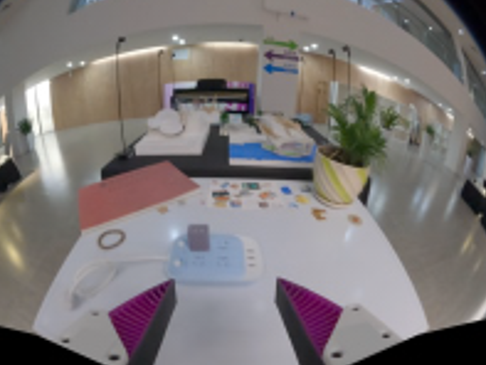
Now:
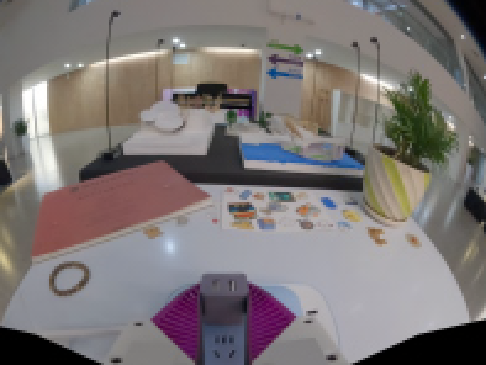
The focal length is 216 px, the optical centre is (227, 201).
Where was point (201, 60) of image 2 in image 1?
[200, 55]
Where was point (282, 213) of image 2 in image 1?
[248, 197]
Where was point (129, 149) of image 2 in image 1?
[140, 150]
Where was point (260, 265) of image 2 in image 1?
[226, 227]
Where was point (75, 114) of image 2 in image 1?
[79, 110]
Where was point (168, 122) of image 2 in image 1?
[171, 127]
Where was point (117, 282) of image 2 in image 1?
[142, 238]
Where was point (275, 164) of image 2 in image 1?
[253, 160]
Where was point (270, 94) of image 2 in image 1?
[266, 89]
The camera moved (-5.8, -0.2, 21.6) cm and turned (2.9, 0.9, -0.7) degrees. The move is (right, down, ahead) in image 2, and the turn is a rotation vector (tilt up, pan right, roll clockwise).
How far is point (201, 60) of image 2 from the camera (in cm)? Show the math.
Match in image 1: (200, 55)
Lens distortion: too large to triangulate
Estimated depth ≈ 426.8 cm
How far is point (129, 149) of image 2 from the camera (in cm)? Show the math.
Match in image 1: (140, 150)
Lens distortion: too large to triangulate
Estimated depth ≈ 76.7 cm
